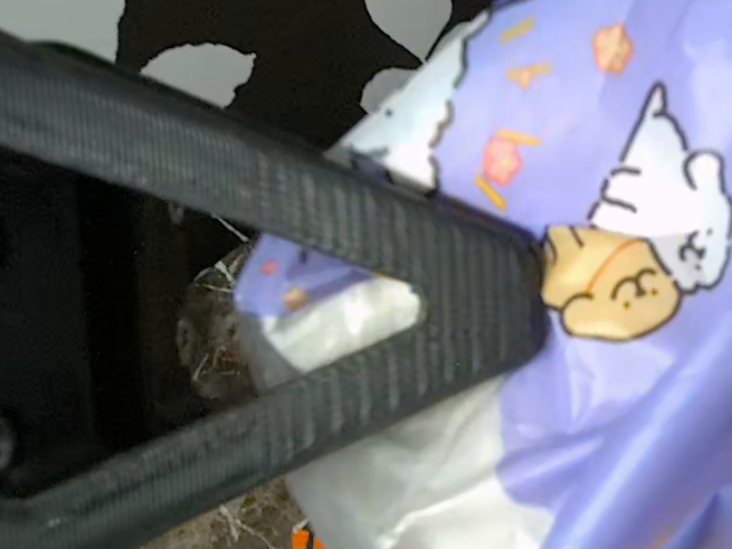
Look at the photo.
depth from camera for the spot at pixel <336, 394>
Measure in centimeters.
Maybe 9.6 centimeters.
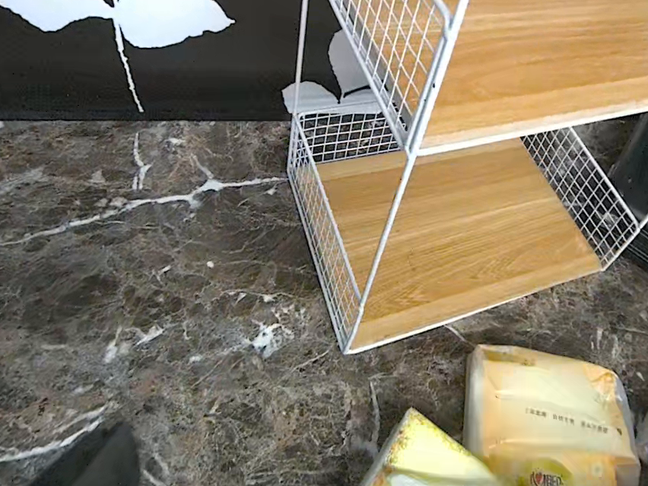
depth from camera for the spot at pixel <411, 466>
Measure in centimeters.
Maybe 36.9 centimeters.
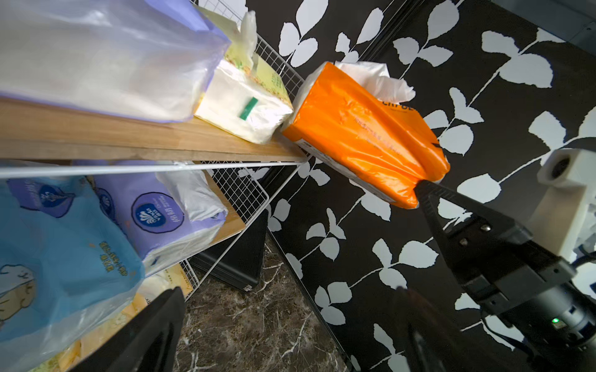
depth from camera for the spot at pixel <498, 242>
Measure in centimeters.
Maybe 18.2 centimeters.
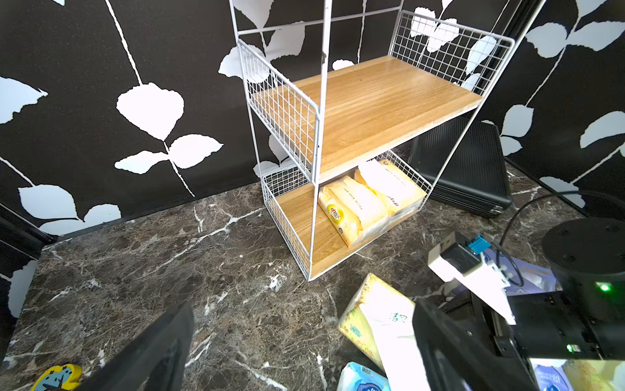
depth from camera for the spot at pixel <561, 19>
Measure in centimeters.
Maybe 52.4 centimeters.
